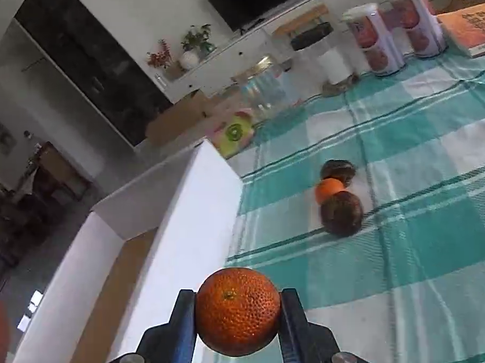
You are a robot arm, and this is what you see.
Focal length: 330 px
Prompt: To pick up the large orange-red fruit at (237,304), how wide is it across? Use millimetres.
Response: ~30 mm

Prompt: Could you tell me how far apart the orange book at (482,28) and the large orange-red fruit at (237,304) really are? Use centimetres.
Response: ~57.0 cm

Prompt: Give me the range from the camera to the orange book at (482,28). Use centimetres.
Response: ~35.5 cm

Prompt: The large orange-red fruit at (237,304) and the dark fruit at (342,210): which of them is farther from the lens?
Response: the dark fruit

